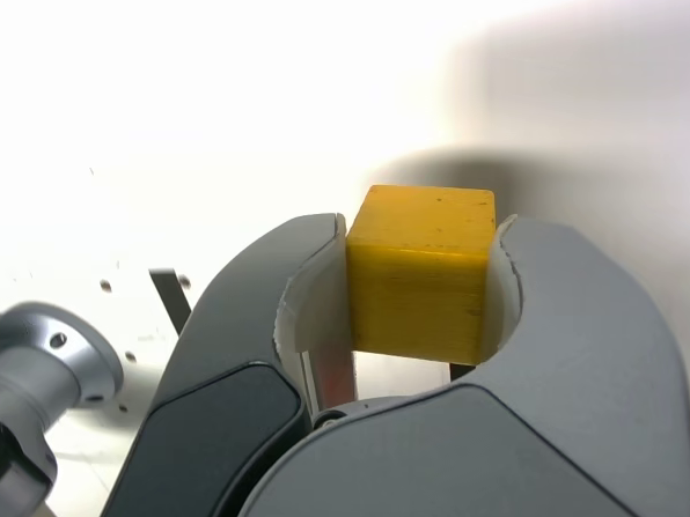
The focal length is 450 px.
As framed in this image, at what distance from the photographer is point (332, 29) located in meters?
0.203

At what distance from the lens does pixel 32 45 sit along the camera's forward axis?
237 millimetres

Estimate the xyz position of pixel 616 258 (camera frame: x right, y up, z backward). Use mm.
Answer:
(140, 0, -230)

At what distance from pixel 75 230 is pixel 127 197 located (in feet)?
0.178

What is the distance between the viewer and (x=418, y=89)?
20.9 cm

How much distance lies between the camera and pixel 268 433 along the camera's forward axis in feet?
0.209

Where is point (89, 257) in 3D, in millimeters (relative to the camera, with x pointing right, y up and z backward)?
(-173, 1, -305)

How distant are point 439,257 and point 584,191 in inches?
5.75

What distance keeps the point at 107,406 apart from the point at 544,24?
1.385 feet

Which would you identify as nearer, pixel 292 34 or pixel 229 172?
pixel 292 34

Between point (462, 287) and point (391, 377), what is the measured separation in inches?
8.14

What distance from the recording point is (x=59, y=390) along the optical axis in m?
0.327

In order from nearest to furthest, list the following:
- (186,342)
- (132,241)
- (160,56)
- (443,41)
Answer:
(186,342)
(443,41)
(160,56)
(132,241)

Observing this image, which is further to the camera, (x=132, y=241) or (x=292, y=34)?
(x=132, y=241)

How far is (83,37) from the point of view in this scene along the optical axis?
229 mm

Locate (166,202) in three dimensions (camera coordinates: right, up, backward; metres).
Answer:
(-0.107, 0.033, -0.270)

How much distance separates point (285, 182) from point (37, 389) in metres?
0.235

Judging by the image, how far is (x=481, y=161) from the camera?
219 mm

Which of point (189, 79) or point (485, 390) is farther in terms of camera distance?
point (189, 79)

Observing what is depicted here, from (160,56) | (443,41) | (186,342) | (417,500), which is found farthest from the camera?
(160,56)

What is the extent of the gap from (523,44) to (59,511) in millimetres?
655

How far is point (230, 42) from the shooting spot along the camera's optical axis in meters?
0.215

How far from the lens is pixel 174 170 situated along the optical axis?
0.844ft
